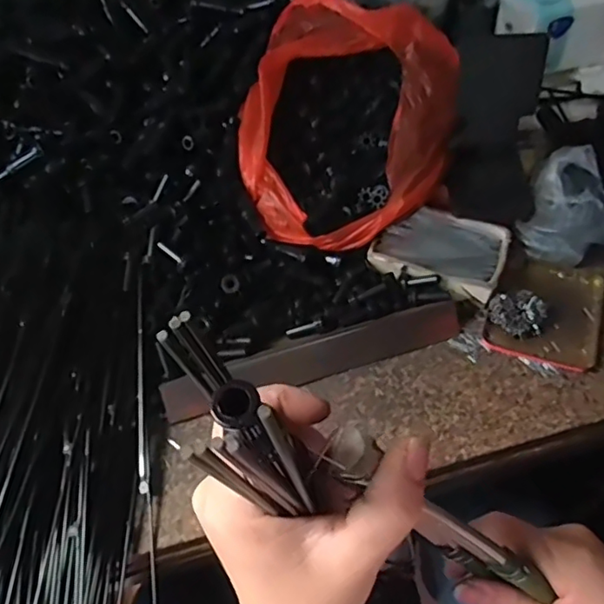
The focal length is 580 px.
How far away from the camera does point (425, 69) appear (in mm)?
610

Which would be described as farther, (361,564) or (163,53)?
(163,53)

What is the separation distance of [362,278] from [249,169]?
164 millimetres

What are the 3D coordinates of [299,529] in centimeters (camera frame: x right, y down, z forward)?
(-0.1, 8.5, 20.9)

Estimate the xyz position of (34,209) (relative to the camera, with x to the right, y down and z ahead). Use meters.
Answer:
(-0.277, -0.095, 0.603)

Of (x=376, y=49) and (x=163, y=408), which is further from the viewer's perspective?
(x=376, y=49)

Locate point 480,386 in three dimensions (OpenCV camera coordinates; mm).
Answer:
(163, 78, 534)

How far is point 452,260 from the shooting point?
595 mm

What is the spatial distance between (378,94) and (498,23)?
0.25 m

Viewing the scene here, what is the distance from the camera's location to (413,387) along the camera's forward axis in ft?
1.76

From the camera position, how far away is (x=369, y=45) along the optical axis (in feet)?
2.07

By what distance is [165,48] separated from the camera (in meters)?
0.72

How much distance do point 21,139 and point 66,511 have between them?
0.40 metres

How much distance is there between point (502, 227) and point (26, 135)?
0.51 meters

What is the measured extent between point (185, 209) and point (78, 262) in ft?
0.38

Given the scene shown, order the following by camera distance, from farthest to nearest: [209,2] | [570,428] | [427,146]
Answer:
[209,2] → [427,146] → [570,428]

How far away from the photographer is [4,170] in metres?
0.61

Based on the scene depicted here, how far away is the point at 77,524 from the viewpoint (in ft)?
1.43

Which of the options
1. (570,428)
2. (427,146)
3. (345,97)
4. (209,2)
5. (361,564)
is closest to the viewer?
(361,564)

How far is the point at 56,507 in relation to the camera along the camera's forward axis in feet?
1.43

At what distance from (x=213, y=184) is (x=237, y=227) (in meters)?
0.05

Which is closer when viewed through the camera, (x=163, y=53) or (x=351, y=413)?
(x=351, y=413)

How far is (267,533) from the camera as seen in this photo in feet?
0.67
